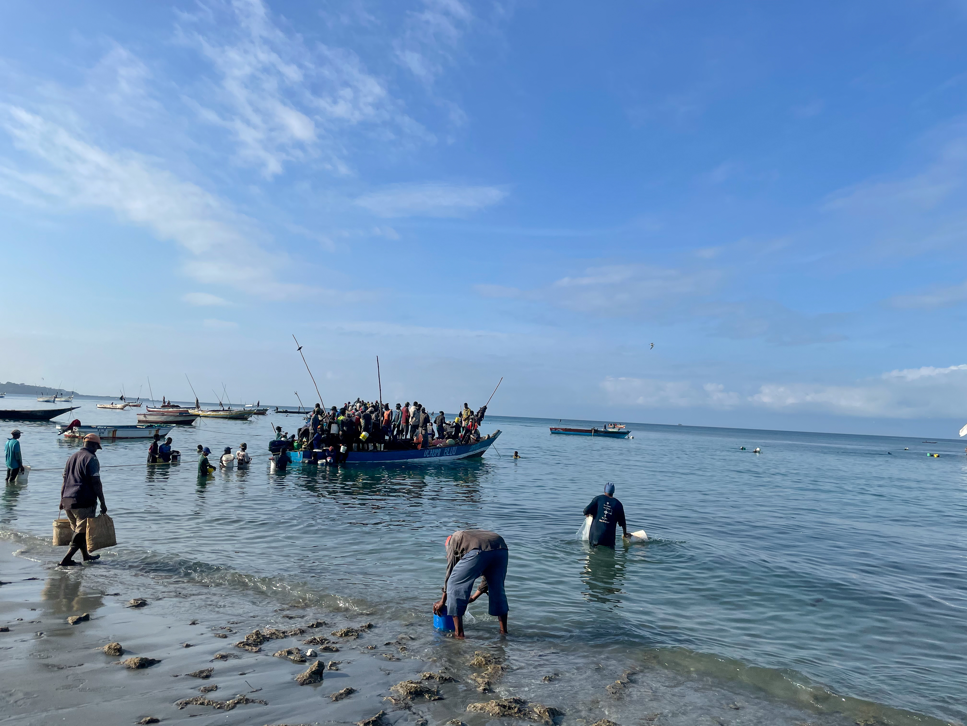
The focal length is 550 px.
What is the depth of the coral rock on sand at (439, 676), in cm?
554.7
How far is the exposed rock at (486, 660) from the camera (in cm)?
613.3
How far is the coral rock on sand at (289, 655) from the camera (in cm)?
577.3
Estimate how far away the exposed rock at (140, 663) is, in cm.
520.7
